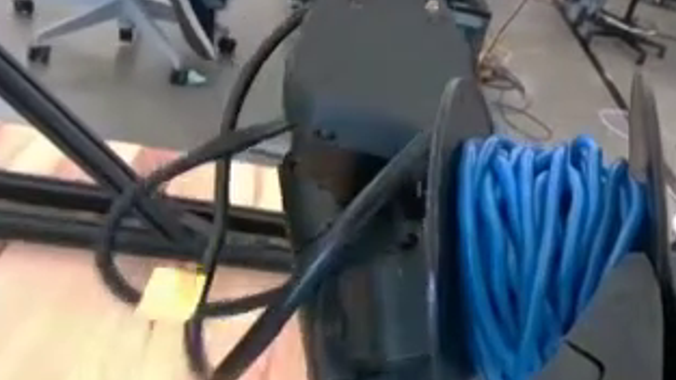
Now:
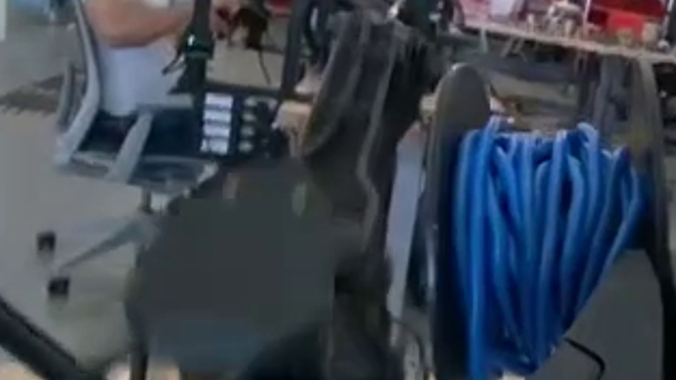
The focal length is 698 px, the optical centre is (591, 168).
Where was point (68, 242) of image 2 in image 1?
[46, 11]
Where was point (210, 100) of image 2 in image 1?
out of view
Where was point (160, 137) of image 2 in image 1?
out of view
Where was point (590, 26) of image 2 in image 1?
out of view
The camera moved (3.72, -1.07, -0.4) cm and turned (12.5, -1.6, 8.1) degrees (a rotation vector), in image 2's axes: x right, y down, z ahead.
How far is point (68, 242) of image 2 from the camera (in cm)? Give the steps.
Match in image 1: (46, 11)
Lens distortion: too large to triangulate
Depth: about 270.0 cm
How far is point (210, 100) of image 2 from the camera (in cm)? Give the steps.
Match in image 1: out of view, so can't triangulate
Depth: about 207.8 cm
